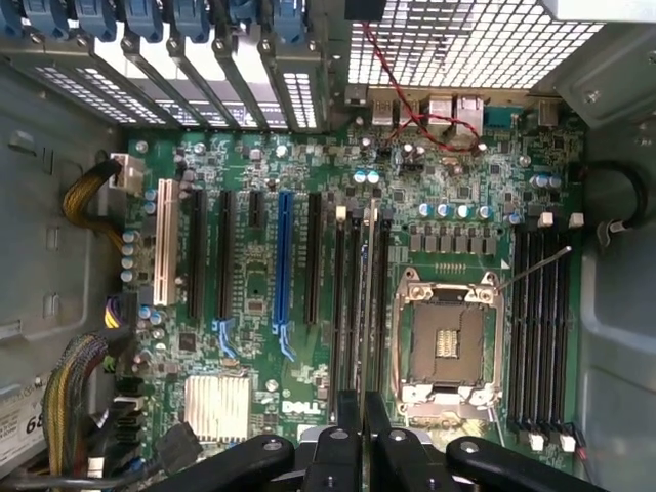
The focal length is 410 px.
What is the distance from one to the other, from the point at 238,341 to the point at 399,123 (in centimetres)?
19.1

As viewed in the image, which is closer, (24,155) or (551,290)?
(24,155)

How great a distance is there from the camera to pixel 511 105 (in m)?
0.267

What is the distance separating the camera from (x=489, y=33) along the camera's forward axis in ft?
0.605

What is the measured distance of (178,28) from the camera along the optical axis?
0.167 metres

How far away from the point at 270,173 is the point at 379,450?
0.223 metres

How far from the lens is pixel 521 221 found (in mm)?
282

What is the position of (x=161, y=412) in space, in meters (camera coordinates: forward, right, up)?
(0.287, -0.119, -0.116)

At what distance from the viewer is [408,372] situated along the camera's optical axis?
0.282 meters

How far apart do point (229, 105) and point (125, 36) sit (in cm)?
7.1

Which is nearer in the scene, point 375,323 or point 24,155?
point 24,155

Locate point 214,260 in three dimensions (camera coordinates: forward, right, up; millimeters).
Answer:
(288, -80, -7)

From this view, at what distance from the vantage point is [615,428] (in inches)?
9.56

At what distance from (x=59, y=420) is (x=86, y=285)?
0.086 meters

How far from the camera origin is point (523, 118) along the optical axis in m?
0.280

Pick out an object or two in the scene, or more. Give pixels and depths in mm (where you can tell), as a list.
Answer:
- CPU socket (446,344): 282 mm
- ram (362,297)

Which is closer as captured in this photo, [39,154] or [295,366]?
[39,154]

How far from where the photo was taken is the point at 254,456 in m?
0.087
